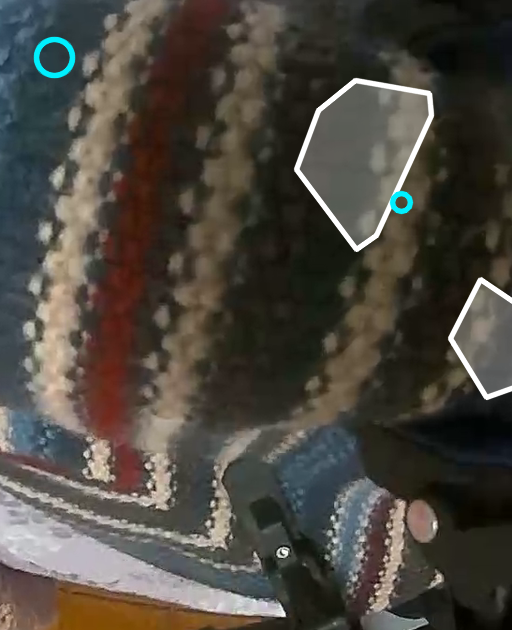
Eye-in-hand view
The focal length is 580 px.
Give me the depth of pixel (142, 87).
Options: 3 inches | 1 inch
3 inches
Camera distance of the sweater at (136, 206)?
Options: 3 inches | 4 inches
3 inches
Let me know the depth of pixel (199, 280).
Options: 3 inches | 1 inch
3 inches
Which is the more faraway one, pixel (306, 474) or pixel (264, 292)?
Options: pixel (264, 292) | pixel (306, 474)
pixel (306, 474)
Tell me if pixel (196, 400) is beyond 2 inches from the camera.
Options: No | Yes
Yes
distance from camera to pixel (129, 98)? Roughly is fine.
3 inches
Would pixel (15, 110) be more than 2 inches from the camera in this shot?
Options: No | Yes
Yes
